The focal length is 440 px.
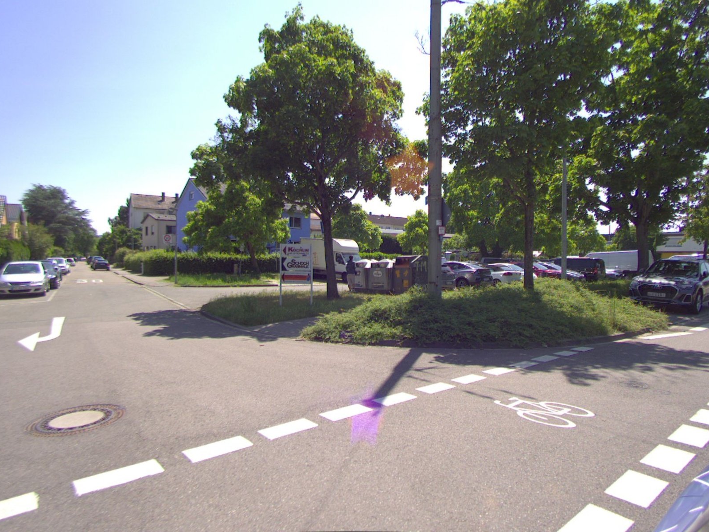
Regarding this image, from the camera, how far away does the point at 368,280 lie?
21038 mm

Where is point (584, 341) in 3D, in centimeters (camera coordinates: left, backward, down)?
(-447, -858, 141)

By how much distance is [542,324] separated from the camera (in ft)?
29.1

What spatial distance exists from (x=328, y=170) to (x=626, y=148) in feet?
46.4

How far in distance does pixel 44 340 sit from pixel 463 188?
46.8 meters

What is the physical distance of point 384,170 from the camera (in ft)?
55.8

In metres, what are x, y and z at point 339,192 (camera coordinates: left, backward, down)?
(0.61, -17.54, -2.84)

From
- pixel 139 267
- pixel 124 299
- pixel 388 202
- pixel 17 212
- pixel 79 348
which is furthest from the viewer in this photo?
pixel 17 212

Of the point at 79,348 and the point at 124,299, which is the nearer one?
the point at 79,348

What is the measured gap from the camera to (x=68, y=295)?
1835 centimetres

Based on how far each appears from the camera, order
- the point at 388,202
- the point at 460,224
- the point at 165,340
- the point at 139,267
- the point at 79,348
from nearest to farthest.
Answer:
the point at 79,348 < the point at 165,340 < the point at 388,202 < the point at 139,267 < the point at 460,224

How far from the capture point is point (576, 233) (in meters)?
71.6

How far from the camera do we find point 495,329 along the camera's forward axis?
8415mm

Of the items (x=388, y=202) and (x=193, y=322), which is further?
(x=388, y=202)

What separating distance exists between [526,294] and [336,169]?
10.7 meters

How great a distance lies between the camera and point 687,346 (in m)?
8.11

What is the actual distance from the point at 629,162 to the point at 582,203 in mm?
2689

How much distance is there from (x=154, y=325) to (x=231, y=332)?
2.38m

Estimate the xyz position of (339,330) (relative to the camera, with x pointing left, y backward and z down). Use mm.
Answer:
(310, -8924, 1258)

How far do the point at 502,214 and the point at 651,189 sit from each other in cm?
646

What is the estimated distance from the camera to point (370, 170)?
17.4 metres

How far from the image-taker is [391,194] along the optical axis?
19360mm

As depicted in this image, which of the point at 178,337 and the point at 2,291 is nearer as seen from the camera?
the point at 178,337
